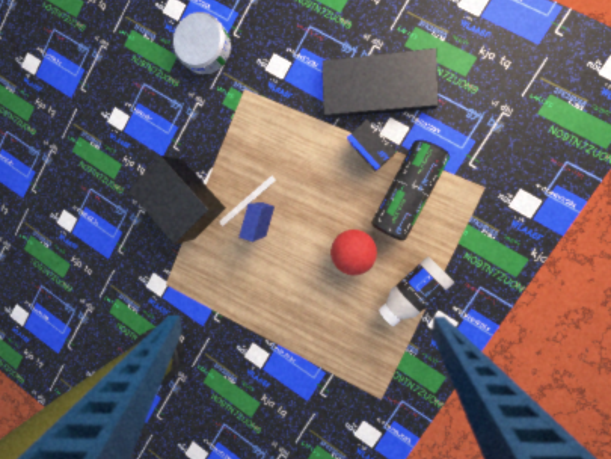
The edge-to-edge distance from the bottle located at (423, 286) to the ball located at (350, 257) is 4.3 cm.
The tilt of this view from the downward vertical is 11°.
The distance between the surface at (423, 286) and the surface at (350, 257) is 10.3 cm.
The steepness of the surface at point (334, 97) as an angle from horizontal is 0°.
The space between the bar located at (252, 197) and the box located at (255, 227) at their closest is 1.3 cm.
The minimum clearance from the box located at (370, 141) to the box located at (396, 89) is 1.7 cm.
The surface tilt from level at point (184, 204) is 0°.
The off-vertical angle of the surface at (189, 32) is 90°.
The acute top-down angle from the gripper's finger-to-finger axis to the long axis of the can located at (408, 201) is 63°.
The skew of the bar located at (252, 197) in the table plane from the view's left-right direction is 40°.
